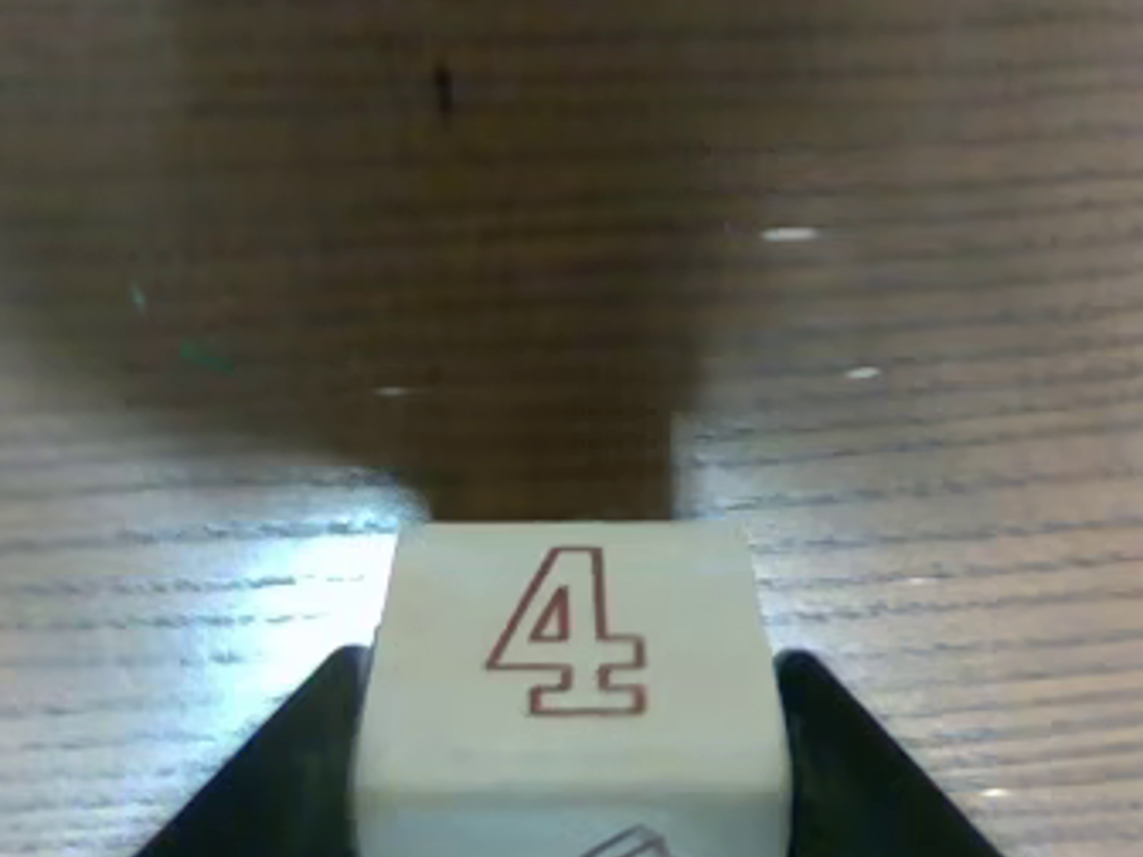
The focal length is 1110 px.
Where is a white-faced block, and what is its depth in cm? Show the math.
Location: (573, 736)
Endpoints: (362, 726), (784, 726)
Span in the image = 784 - 362 = 422 px
Actual span ≈ 2.9 cm
Depth = focal length · actual span / span in the image = 1110 · 2.9 / 422 = 7.6 cm
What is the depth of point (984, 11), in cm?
11.3
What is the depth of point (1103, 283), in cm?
12.2
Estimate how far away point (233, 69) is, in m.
0.107
